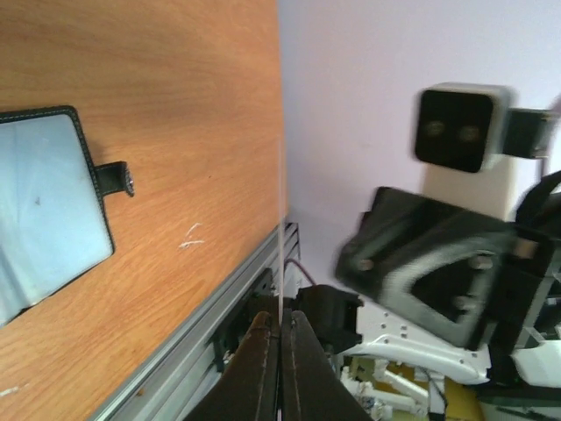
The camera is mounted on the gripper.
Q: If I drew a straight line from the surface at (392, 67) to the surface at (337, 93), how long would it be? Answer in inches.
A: Roughly 4.3 inches in a straight line.
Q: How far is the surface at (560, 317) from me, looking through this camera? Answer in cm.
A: 26.6 centimetres or so.
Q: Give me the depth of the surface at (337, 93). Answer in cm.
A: That's 66.5 centimetres.
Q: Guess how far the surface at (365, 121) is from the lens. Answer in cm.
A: The depth is 66.7 centimetres.
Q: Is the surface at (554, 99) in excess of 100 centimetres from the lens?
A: No
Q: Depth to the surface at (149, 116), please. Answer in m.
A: I'd say 0.289 metres.
